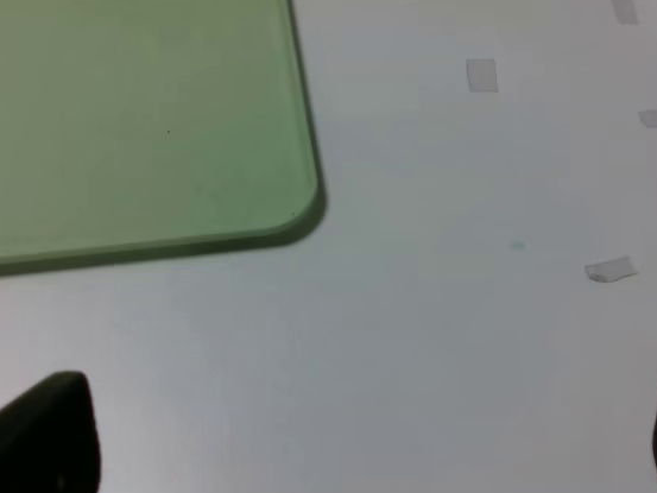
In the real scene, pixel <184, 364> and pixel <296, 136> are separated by 0.158 m, point to point.
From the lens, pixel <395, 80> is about 0.479 m away.
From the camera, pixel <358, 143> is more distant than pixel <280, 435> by 0.093 m.
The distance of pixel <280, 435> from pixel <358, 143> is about 0.188 m.
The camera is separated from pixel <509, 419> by 0.366 m.
